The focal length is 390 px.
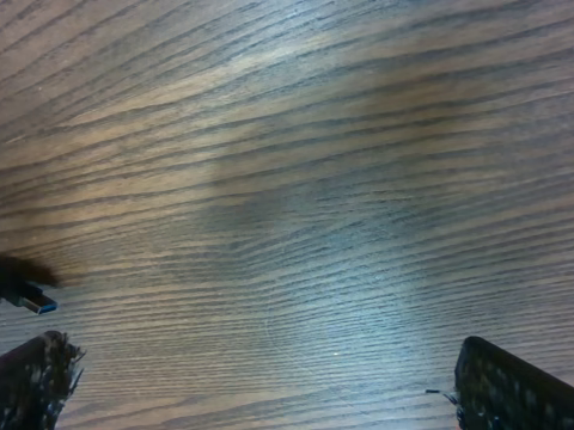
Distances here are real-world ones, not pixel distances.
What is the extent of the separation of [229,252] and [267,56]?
8.6cm

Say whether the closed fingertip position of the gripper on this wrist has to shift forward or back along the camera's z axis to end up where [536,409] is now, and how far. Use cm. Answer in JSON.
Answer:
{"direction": "back", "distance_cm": 2.5}

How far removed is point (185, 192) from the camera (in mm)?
169

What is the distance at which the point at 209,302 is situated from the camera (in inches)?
7.56

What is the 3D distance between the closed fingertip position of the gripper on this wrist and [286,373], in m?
0.12

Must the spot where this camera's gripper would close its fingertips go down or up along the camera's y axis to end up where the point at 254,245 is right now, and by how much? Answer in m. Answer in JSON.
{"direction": "up", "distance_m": 0.021}

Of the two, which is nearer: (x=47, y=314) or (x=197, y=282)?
(x=197, y=282)

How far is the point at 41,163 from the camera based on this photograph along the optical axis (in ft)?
0.58

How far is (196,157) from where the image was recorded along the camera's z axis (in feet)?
0.53

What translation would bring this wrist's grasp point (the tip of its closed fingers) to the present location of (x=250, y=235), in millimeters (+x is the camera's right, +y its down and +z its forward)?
(-12, -25, 78)

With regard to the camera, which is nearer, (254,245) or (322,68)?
(322,68)

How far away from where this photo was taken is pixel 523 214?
0.15 meters

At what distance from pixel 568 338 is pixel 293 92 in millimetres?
152

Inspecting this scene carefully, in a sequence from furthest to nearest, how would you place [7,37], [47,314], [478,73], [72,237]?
1. [47,314]
2. [72,237]
3. [7,37]
4. [478,73]

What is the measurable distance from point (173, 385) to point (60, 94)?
0.542 feet

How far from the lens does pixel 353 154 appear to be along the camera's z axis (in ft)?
0.49

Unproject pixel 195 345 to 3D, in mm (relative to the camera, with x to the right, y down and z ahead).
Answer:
(-49, 70, 206)

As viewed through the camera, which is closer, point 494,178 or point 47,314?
point 494,178

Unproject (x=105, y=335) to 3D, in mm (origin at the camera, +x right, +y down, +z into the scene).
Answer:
(-103, 68, 215)

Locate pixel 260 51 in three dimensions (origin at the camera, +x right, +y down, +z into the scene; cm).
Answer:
(-1.0, -6.0, 14.1)

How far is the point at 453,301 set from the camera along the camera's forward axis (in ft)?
0.55

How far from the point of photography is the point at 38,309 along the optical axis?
0.633 ft

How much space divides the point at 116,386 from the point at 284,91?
0.20m

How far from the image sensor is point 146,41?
0.478 ft

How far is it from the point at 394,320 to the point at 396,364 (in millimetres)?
26

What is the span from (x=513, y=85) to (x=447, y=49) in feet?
0.08

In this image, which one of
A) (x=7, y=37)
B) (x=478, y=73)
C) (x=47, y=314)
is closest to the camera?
(x=478, y=73)
